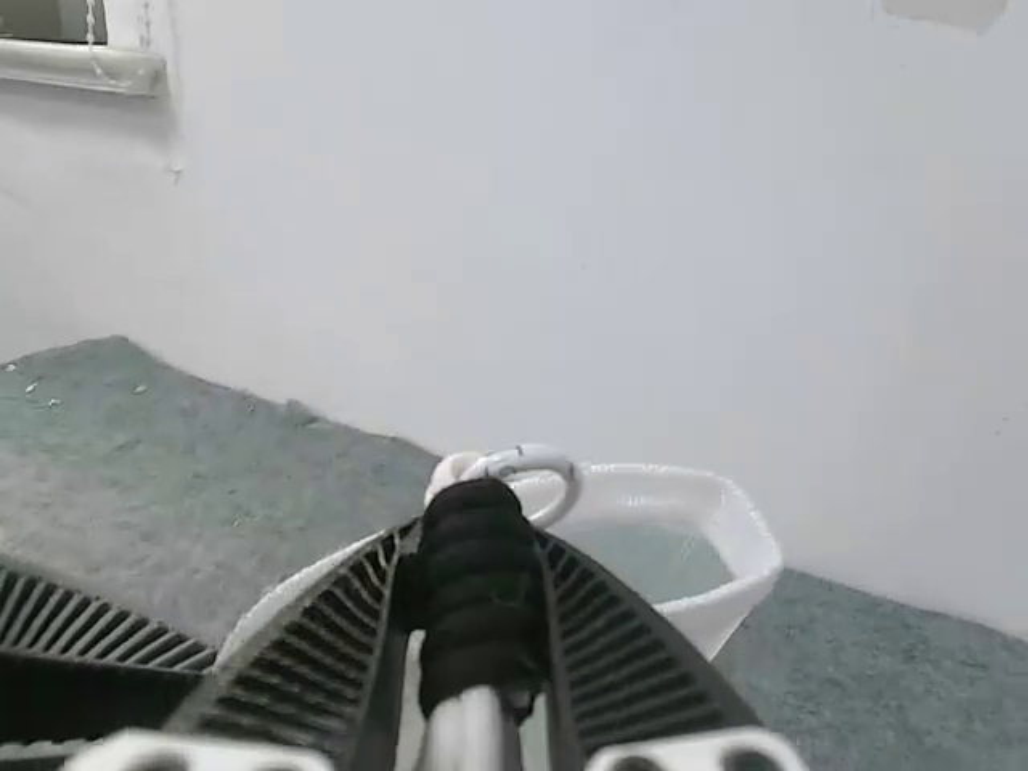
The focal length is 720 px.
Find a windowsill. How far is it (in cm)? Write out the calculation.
Pixel: (116, 71)
Endpoints: (78, 87), (83, 46)
Span in pixels = sqrt((83 - 78)^2 + (87 - 46)^2) = 41 px
True span: about 3.9 cm
Distance = focal length * true span / span in pixels = 720 * 3.9 / 41 = 68.5 cm
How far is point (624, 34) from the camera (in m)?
0.498
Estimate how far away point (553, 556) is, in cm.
11.9
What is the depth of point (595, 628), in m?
0.099
